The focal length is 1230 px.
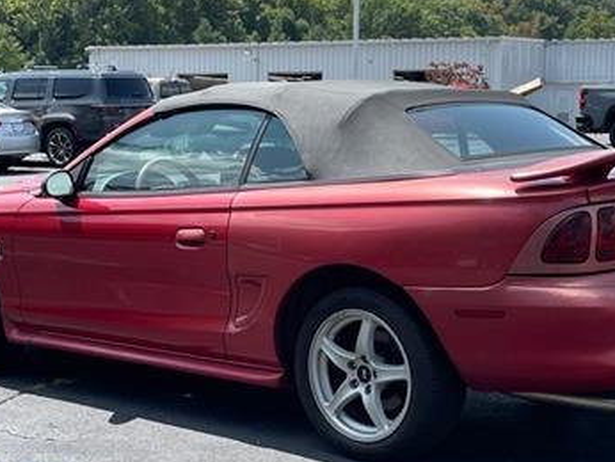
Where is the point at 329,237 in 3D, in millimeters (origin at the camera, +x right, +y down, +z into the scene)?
(87, 25, 4819)

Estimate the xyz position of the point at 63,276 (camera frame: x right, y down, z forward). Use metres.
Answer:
(-1.18, 0.22, 5.98)

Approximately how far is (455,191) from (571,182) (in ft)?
1.43

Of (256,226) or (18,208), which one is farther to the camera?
(18,208)

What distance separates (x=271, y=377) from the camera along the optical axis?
5.16m

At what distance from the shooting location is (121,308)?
224 inches

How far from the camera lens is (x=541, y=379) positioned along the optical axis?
14.3 feet

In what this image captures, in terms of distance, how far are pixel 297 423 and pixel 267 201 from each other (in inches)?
43.1

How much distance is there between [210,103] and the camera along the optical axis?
5.65 meters

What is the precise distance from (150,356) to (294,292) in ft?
3.19

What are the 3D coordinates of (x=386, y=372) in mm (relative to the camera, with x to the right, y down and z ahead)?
(307, 549, 4768)

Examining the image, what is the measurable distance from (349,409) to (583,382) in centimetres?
108

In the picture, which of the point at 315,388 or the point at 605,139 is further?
the point at 605,139

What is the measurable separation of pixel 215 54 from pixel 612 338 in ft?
146

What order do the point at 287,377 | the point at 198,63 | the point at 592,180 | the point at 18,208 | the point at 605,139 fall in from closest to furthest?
the point at 592,180, the point at 287,377, the point at 18,208, the point at 605,139, the point at 198,63

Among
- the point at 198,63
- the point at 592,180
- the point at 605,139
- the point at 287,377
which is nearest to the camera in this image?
the point at 592,180

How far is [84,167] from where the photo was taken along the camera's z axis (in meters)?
6.08

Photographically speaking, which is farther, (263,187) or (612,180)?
(263,187)

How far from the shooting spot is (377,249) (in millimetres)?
4651

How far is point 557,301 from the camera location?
167 inches

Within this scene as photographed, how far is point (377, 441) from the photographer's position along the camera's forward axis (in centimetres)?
479

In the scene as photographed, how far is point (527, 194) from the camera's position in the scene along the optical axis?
4.33 meters

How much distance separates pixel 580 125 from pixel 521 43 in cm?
1911
